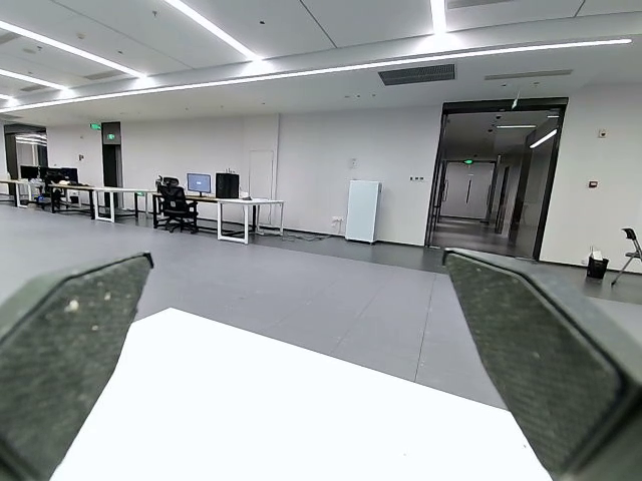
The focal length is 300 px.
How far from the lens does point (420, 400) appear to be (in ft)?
1.297

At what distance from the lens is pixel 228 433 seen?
13.11 inches

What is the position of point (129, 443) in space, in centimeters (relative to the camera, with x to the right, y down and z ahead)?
(-18.7, 19.9, 31.1)

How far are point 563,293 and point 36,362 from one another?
0.361 ft

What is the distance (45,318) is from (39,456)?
0.032m

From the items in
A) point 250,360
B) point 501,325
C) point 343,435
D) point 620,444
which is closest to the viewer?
point 620,444

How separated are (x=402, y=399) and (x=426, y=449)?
0.075 m

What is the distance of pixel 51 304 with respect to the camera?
0.065 metres

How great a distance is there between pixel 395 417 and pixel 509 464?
4.60 inches

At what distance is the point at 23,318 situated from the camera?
0.061 m

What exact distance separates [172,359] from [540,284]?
496 millimetres

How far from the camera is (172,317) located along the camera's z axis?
0.589 metres

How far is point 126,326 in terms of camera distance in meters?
0.091

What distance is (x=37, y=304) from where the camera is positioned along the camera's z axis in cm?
6.3

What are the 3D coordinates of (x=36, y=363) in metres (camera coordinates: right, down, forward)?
(-0.059, 0.024, 0.064)

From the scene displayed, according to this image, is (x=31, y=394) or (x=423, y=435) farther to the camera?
(x=423, y=435)

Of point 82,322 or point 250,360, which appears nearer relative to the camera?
point 82,322

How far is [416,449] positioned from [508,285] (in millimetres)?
334

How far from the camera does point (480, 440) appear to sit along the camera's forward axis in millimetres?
339

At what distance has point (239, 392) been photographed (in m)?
0.396

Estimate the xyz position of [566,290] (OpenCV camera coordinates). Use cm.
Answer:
(5.1, 0.8, 6.2)

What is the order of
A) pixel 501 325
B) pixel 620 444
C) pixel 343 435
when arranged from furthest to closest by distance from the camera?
pixel 343 435 > pixel 501 325 > pixel 620 444

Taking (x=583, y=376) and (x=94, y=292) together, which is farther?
(x=94, y=292)
